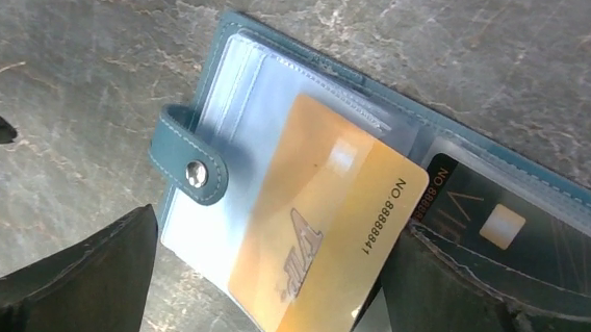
[request] side-to-side offset of the black card at 478,215 from fingertips
Measure in centimetres.
[reply] right by 6.2cm
[request] In which direction and by how much should the end effector translate sideways to align with the gold credit card at 343,186 (centimetres)?
[reply] right by 2.4cm
[request] Could you estimate how far the gold credit card at 343,186 is from the camera (centimetres)?
[reply] roughly 13.4cm
